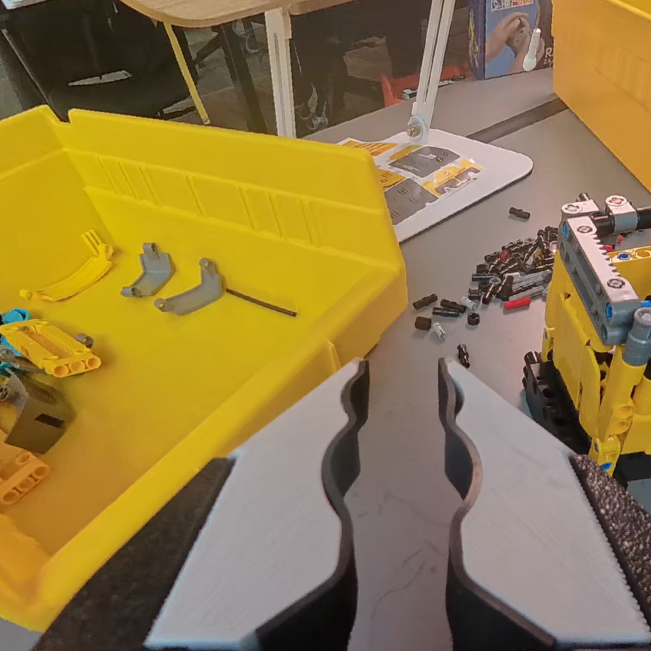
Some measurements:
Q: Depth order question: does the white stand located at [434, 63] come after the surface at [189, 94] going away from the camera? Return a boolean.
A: False
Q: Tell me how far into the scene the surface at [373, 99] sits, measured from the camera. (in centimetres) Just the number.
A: 254
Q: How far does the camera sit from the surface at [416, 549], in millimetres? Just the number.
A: 177
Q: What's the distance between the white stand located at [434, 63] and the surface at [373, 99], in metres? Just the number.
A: 2.28
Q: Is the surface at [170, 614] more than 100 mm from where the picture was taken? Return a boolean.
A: False
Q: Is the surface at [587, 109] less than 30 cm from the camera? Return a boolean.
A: False
